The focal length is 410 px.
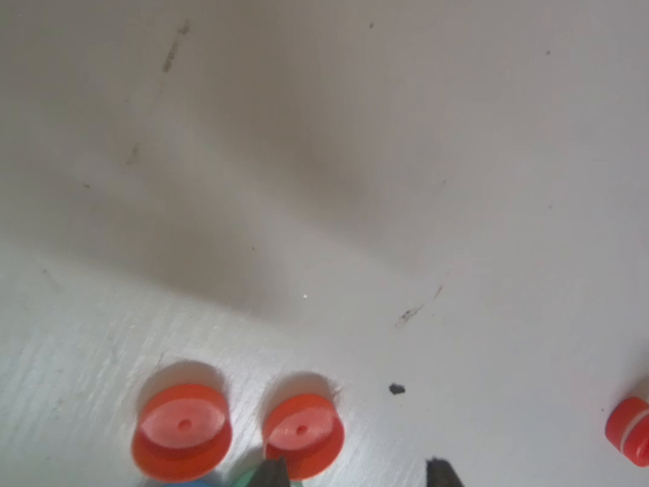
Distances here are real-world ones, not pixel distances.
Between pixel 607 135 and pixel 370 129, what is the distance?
0.089 meters

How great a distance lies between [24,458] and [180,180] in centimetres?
8.2

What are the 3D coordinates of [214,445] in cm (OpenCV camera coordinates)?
(-3.2, 5.7, 12.4)

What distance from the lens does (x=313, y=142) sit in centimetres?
10.8

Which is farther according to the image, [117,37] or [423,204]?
[423,204]

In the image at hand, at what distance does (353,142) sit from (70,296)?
80 mm

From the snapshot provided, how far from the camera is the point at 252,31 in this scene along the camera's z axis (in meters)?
0.097

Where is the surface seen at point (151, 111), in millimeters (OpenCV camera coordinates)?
(-39, -28, 97)

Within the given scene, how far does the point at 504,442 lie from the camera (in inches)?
6.55

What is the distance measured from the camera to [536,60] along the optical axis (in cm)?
11.8

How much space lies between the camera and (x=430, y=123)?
0.379 feet

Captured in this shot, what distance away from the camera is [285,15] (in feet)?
0.322

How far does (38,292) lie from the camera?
10.2cm

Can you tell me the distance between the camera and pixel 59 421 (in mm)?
113

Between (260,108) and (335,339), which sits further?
(335,339)

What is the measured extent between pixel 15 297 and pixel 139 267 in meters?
0.027

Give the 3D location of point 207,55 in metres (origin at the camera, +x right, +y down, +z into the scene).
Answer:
(-0.027, -0.040, 0.096)

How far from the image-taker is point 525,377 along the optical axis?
0.158 m

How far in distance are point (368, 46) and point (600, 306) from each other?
13.7 centimetres

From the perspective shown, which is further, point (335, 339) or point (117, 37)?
point (335, 339)

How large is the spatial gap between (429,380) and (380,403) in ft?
0.064
